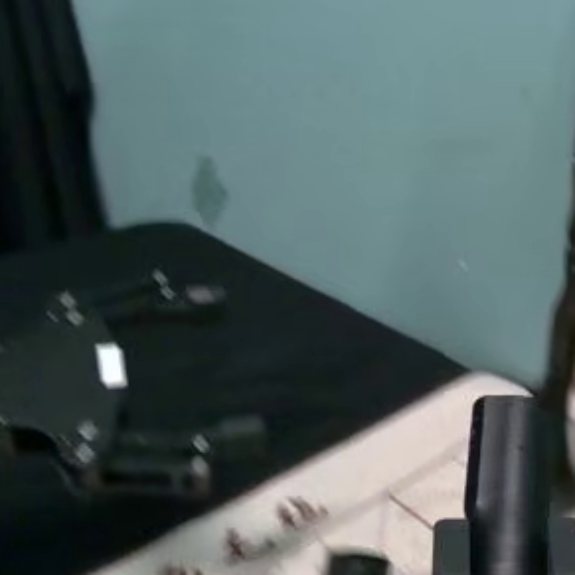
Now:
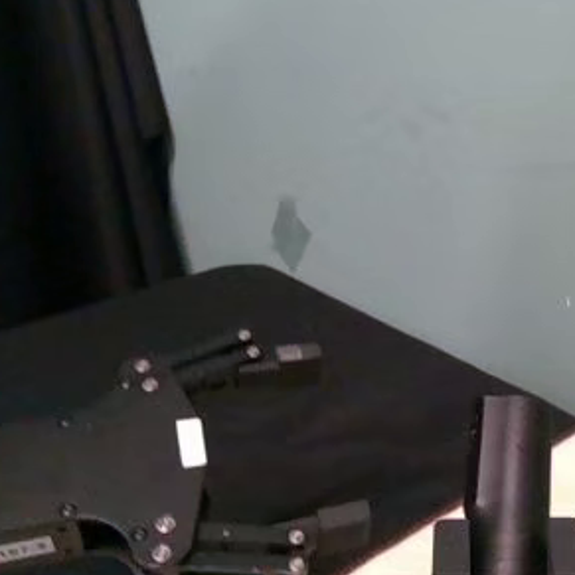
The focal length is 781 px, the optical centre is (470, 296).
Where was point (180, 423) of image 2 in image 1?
[101, 350]
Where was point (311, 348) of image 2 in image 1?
[218, 291]
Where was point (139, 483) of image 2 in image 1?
[65, 398]
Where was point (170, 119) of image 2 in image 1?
[92, 79]
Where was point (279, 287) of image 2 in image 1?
[197, 243]
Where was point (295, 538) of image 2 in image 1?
[200, 445]
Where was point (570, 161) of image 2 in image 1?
[462, 136]
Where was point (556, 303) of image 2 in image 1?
[449, 263]
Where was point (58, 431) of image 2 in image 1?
out of view
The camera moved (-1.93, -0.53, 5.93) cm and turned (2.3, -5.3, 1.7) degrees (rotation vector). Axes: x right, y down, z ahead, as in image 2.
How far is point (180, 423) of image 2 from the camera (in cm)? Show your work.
Same point in image 1: (101, 350)
Lens distortion: small
Without the rotation = (101, 350) rotated by (-2.3, 5.3, -1.7) degrees = (187, 388)
Shift in y = 388 - 423 = -35 px
Pixels from centre = 388 - 296 = 92 px
Depth = (focal length * move down - pixels from centre * move ahead) / shift = (781 * (-0.53) - 92 * 5.93) / (-35) = (-413.93 - 545.56) / (-35) = -959.49 / (-35) = 27.4 cm
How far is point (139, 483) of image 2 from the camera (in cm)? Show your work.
Same point in image 1: (65, 398)
Lens distortion: small
Without the rotation = (65, 398) rotated by (-2.3, 5.3, -1.7) degrees = (154, 436)
Shift in y = 436 - 483 = -47 px
Pixels from centre = 436 - 296 = 140 px
Depth = (focal length * move down - pixels from centre * move ahead) / shift = (781 * (-0.53) - 140 * 5.93) / (-47) = (-413.93 - 830.2) / (-47) = -1244.13 / (-47) = 26.5 cm
